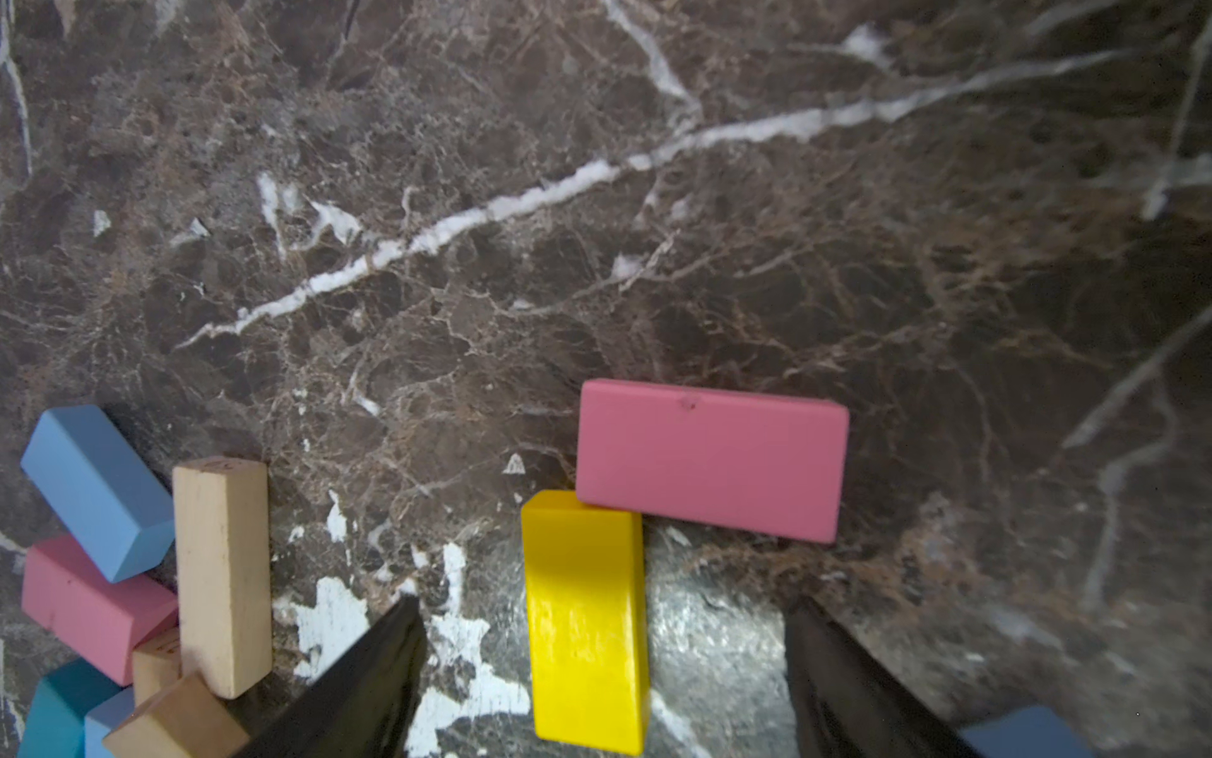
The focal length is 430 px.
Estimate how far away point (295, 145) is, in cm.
14.0
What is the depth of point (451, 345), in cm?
13.1
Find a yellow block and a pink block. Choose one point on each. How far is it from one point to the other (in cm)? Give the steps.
Yellow block: pixel (588, 624), depth ~ 11.0 cm
Pink block: pixel (712, 460), depth ~ 9.8 cm
Gap in the image plane ~ 5.1 cm
Depth gap = 11.0 - 9.8 = 1.2 cm
Distance = sqrt(gap in the image plane**2 + depth gap**2) = sqrt(5.1**2 + 1.2**2) = 5.2 cm
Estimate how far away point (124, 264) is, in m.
0.163
